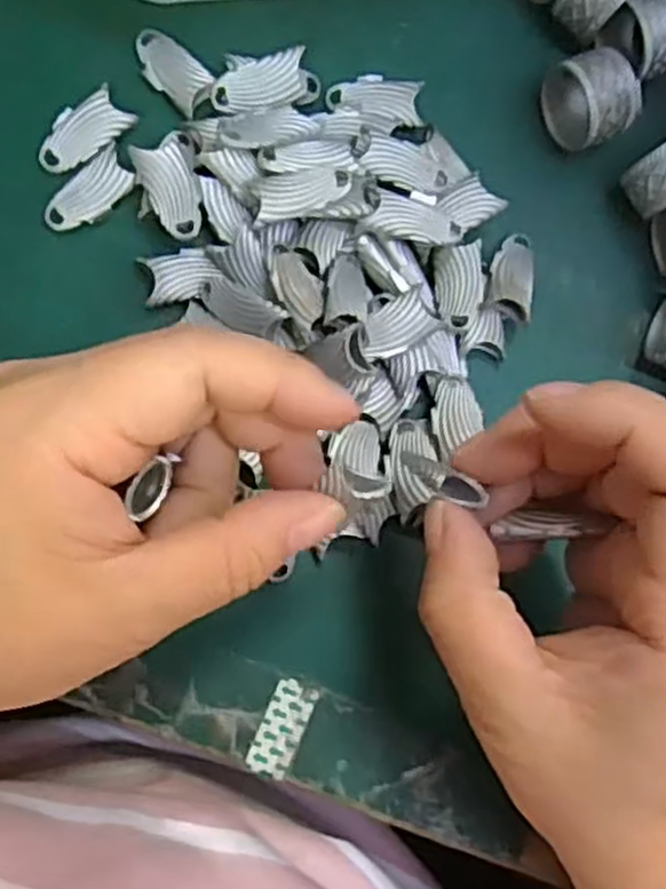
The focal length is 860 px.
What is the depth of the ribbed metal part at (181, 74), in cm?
26.4
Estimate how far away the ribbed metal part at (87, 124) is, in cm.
25.9
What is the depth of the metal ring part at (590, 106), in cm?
27.0
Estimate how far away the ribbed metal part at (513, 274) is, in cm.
26.9
